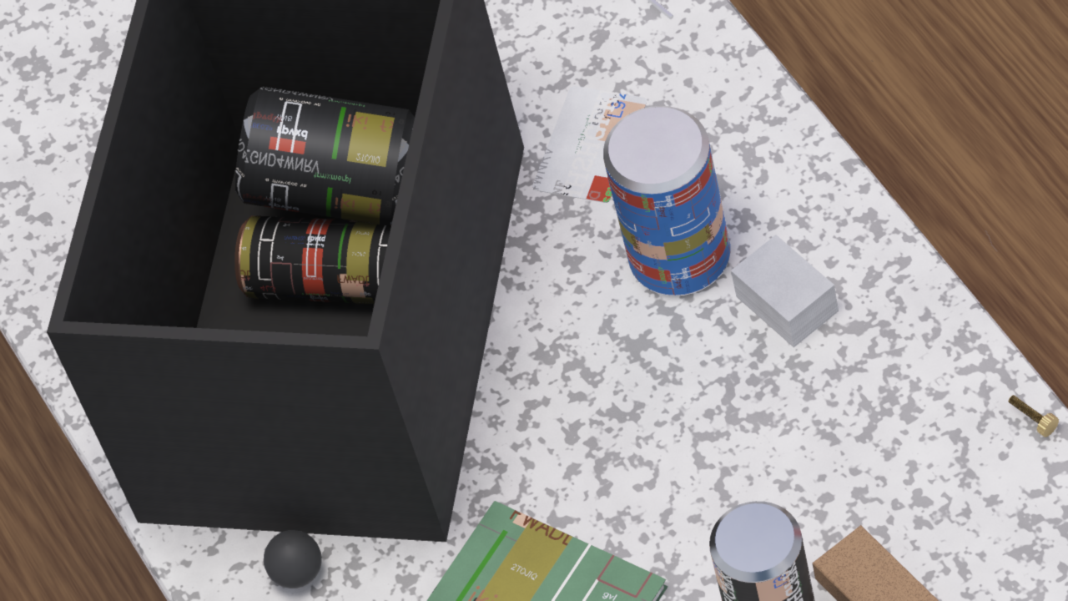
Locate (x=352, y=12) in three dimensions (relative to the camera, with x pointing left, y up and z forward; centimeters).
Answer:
(11.4, 18.2, 242.1)

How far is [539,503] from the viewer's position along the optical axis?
2.377 meters

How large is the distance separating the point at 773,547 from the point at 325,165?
0.414 meters

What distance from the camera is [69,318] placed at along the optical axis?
224.9 centimetres

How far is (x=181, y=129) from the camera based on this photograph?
2.438 meters

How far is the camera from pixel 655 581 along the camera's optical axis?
232.2cm

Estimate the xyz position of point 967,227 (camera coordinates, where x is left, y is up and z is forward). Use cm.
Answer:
(-37.0, 6.2, 327.7)

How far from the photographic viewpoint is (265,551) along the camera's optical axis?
7.729ft

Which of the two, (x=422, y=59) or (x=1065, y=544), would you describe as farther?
(x=422, y=59)

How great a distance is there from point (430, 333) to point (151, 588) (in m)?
0.959

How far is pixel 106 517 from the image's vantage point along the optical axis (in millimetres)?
3252

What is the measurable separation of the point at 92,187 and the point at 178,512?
229 mm

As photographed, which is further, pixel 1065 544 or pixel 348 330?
pixel 348 330

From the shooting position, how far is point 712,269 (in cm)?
243.2

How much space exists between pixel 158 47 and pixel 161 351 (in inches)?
9.49

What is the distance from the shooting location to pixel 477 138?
240.2 cm
